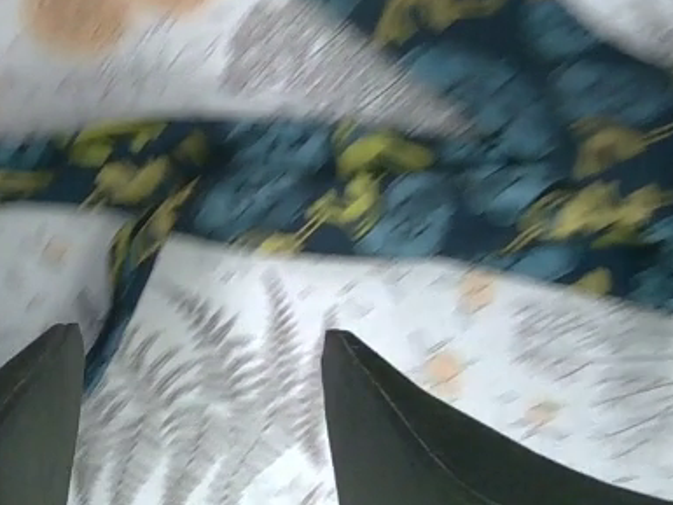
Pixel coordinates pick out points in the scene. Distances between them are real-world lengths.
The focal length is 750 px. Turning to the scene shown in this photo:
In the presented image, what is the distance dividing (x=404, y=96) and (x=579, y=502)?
0.794ft

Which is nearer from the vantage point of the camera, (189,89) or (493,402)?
(189,89)

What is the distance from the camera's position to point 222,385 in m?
0.286

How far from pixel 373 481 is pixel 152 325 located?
0.615ft

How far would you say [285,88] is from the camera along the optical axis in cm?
29.1

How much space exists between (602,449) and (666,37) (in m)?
0.166

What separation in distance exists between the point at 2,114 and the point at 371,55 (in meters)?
0.144

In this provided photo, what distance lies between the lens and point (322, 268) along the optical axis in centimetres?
29.3

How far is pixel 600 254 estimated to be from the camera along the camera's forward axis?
1.001 ft

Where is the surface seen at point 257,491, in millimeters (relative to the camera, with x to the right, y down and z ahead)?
(-31, 92, 288)

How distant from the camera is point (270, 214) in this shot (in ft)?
0.905

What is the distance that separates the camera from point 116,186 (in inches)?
10.65

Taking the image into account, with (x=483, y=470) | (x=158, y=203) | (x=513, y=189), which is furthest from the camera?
(x=513, y=189)

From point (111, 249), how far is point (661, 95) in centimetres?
21.2

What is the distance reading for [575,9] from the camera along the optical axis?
0.313m

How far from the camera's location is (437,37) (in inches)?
11.30

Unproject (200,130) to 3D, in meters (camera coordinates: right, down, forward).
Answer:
(-0.051, -0.046, 0.277)

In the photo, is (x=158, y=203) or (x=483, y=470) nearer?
(x=483, y=470)

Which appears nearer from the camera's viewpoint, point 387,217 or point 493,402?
point 387,217

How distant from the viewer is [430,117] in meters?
0.302

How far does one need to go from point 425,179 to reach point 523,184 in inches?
1.50

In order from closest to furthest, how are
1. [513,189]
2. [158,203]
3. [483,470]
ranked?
[483,470]
[158,203]
[513,189]

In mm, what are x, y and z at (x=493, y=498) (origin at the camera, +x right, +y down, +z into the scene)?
(15, 23, 75)
